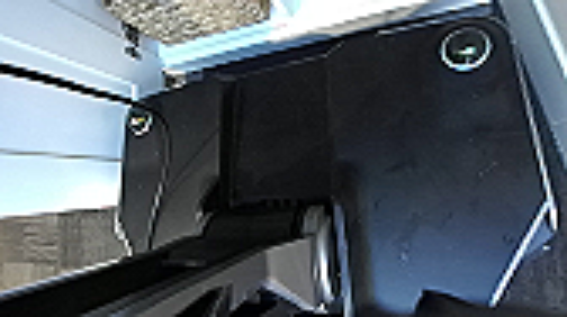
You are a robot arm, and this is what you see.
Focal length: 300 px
| point x=59, y=25 → point x=38, y=45 length (m) | 0.066 |
| point x=38, y=45 distance from viewpoint (m) | 0.544 |
| point x=410, y=146 depth estimate (m) | 0.381 |
| depth to point x=75, y=301 (m) | 0.202 |
| point x=140, y=301 or point x=450, y=85 farther away | point x=450, y=85 |
| range to point x=160, y=295 (m) | 0.160 |
| estimated 3D distance, point x=450, y=85 to point x=160, y=295 (m) | 0.396 |
| depth to point x=59, y=25 (m) | 0.580 |
